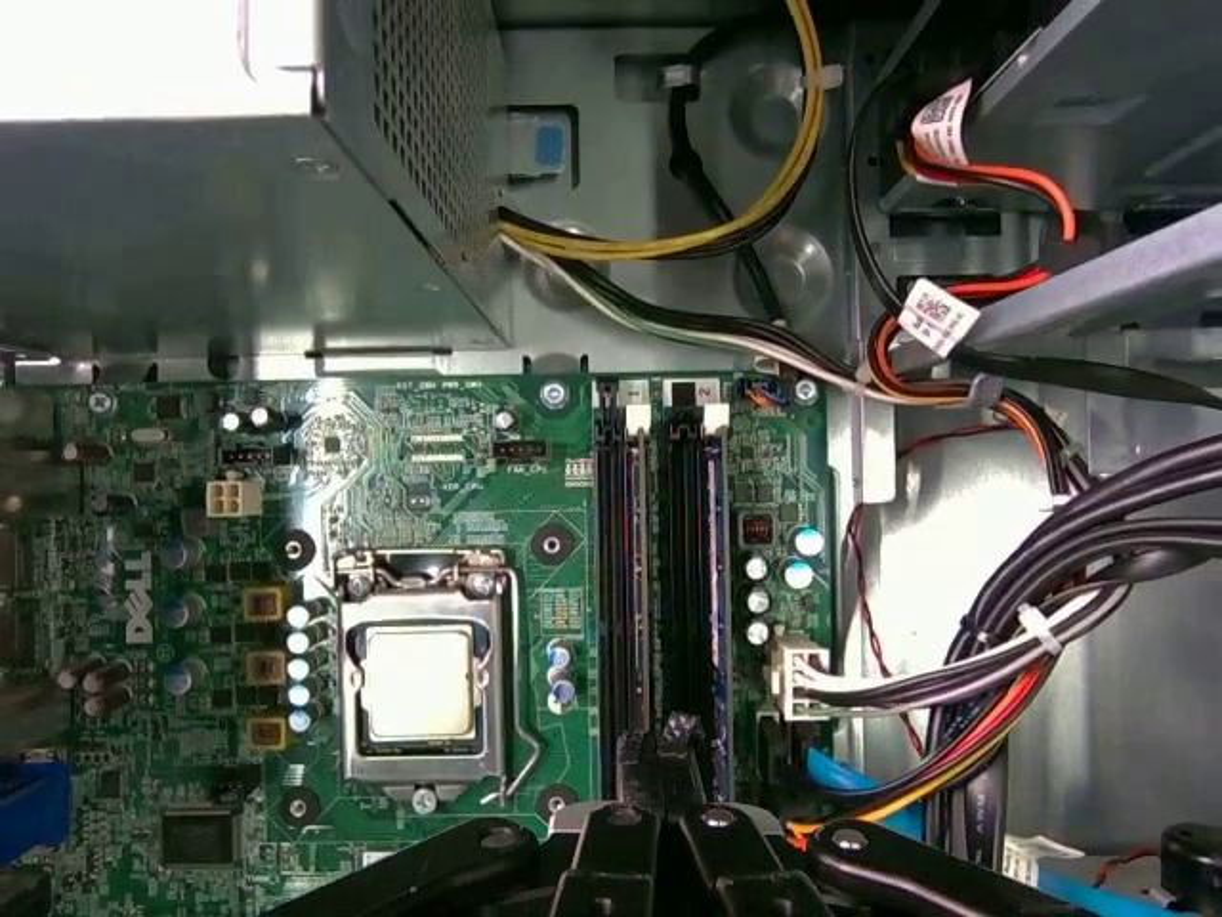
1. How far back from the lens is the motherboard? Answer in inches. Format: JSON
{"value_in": 8.6}
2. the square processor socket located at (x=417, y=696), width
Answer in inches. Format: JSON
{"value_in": 1.2}
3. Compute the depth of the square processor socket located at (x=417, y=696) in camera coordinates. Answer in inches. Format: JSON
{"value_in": 8.4}
